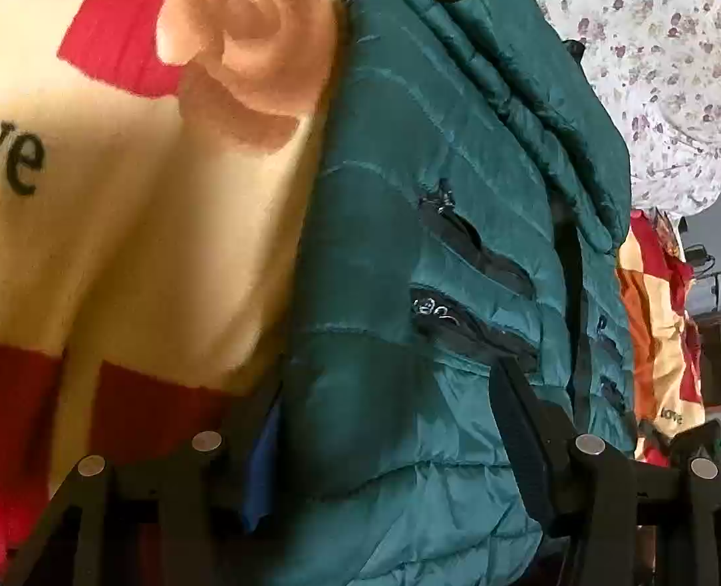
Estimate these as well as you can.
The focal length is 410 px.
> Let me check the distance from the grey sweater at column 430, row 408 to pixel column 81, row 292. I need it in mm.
not in the image
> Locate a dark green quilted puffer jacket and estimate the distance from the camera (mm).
column 435, row 245, 157 millimeters
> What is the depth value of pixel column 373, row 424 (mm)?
approximately 110 millimeters
